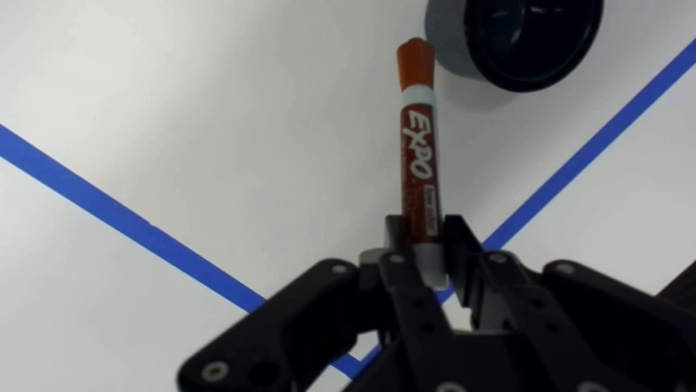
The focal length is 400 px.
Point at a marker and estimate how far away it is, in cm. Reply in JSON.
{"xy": [419, 187], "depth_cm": 18.1}
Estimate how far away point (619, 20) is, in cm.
38.2
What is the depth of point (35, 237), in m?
0.35
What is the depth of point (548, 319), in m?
0.09
